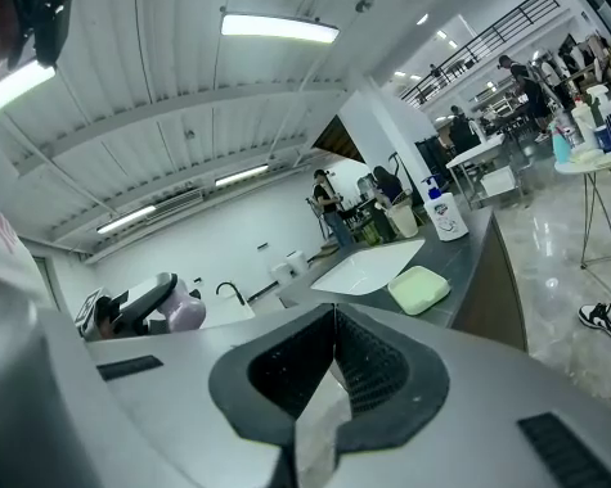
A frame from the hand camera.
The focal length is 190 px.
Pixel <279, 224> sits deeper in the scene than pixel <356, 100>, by 2.33 m.
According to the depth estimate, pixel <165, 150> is 2.39 m from the camera.
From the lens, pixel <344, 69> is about 2.26 m away.
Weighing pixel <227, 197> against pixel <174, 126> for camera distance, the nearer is pixel <174, 126>.
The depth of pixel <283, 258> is 5.16 m.
